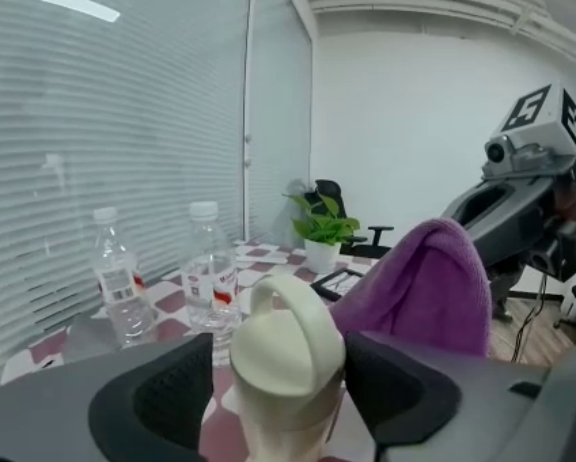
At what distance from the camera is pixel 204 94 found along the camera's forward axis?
23.34 inches

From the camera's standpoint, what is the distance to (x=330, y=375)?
0.071 m

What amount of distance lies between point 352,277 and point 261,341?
1.614 ft

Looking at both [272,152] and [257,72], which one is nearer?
[257,72]

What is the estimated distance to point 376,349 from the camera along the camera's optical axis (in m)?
0.065

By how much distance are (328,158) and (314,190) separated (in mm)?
337

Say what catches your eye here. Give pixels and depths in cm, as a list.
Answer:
- bunched cloth [423, 290]: 10.9 cm
- cream drink container [285, 358]: 7.4 cm

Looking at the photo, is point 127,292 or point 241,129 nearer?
point 127,292

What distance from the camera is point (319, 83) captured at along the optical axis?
5.609ft

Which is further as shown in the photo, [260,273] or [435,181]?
[435,181]

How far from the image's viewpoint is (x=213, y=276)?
0.712 feet

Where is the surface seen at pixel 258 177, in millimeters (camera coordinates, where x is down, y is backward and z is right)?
(-271, -1005, -146)

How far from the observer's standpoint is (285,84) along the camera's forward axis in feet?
3.889

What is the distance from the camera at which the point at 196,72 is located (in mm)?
537

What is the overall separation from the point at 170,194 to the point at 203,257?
17.09 inches

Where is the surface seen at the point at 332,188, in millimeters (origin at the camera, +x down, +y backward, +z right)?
(-407, -1902, 419)

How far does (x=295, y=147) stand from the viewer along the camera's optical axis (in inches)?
58.02

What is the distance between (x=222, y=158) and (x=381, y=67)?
1.847m
